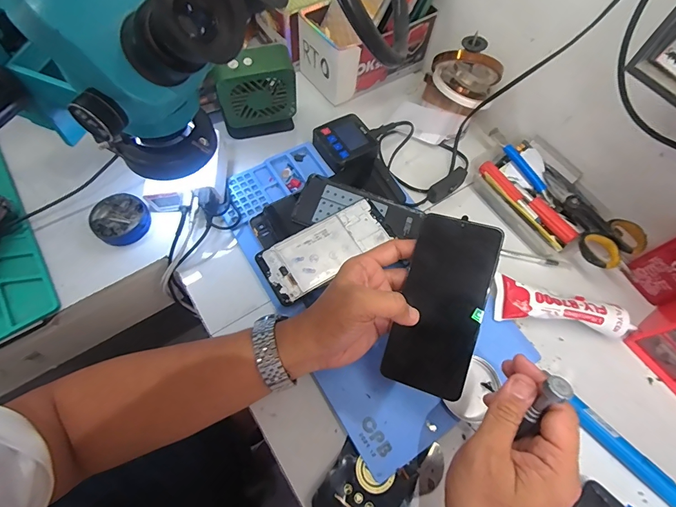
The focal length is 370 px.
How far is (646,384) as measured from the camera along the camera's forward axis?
1.331ft

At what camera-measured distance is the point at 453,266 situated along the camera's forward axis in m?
0.34

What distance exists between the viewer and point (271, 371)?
32.9cm

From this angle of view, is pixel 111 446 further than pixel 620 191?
No

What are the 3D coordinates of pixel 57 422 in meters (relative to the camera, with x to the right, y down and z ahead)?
(-0.244, 0.147, 0.322)

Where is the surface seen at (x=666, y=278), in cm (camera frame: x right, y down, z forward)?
(37.0, 2.9, 41.7)

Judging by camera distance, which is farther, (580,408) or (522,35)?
(522,35)

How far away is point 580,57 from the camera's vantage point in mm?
414

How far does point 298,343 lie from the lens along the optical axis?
0.32 meters

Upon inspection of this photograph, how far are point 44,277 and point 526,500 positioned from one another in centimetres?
50.1

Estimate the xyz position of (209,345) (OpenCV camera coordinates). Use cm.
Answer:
(-12.0, 8.5, 34.4)

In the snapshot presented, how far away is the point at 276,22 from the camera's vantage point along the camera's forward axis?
537 mm

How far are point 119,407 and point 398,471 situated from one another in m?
0.26

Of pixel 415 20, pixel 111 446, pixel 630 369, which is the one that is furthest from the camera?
pixel 415 20

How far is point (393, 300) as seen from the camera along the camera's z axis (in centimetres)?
30.7

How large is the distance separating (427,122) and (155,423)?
0.49m

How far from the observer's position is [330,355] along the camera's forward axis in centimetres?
33.4

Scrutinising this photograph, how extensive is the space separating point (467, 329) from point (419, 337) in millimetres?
43

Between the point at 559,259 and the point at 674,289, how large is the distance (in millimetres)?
118

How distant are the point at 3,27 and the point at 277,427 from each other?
17.01 inches

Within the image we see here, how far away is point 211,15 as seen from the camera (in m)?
0.21

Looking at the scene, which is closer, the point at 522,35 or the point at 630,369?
the point at 630,369

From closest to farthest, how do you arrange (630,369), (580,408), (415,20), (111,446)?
(111,446) → (580,408) → (630,369) → (415,20)
